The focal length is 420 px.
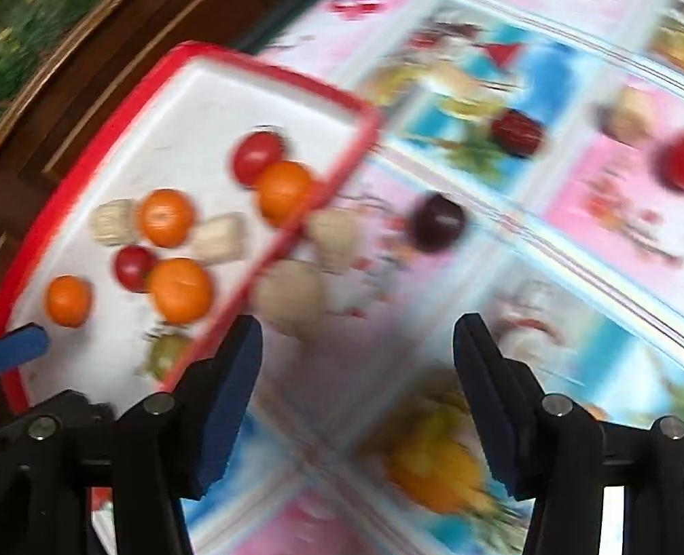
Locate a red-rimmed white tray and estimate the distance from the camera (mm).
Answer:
(198, 71), 295 mm

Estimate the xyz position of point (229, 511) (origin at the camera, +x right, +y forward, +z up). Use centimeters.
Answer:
(-5.6, 18.0, -11.9)

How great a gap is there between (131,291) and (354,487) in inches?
6.24

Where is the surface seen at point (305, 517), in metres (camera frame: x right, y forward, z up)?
(-0.017, 0.169, -0.111)

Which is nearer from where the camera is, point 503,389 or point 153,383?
point 503,389

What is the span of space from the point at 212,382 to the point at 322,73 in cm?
23.4

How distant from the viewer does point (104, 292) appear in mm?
248

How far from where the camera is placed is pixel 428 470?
160mm

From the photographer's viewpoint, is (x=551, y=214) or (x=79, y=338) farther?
(x=79, y=338)

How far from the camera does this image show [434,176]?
0.206 meters

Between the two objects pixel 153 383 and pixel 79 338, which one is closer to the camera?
pixel 153 383

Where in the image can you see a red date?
(518, 132)

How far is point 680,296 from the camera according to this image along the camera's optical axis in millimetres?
141

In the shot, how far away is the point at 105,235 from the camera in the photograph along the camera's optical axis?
0.240 m

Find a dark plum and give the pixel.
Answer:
(439, 222)

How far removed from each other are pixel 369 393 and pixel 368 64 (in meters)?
0.202

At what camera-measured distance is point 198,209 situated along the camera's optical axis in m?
0.244

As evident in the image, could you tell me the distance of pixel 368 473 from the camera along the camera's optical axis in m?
0.168

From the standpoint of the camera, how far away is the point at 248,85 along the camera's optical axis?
27.0cm

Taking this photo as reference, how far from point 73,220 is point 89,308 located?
0.091 metres
